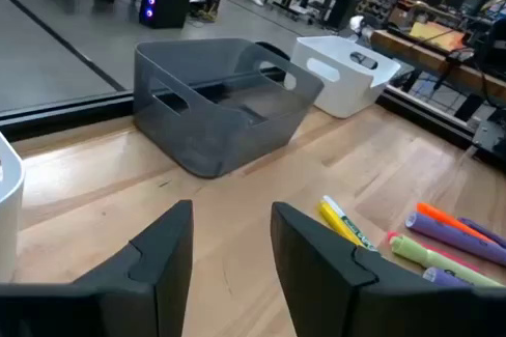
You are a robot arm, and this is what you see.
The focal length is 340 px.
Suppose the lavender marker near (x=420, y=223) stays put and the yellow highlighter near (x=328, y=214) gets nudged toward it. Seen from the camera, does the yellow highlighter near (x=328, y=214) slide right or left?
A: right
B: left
A
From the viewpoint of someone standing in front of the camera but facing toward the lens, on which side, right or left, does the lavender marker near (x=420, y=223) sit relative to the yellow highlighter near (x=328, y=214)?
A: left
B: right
A
